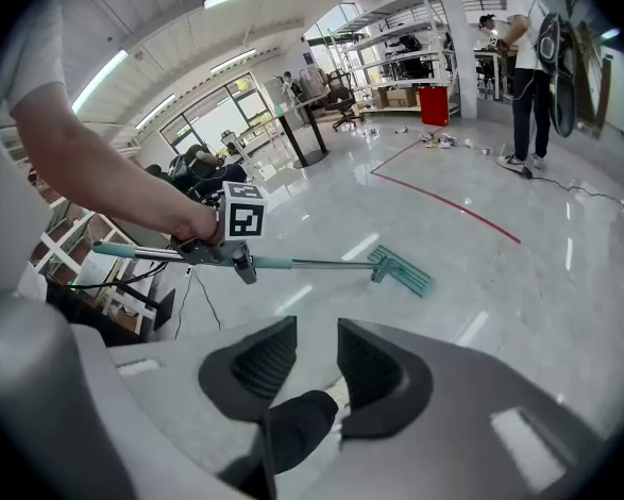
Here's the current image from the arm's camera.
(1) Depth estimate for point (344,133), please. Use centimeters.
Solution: 212.2
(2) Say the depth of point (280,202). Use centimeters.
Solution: 154.2
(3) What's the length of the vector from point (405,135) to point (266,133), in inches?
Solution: 138.8
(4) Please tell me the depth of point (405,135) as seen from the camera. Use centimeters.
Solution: 140.8
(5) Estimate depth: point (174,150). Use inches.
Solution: 136.8
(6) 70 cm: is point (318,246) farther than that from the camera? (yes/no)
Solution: yes
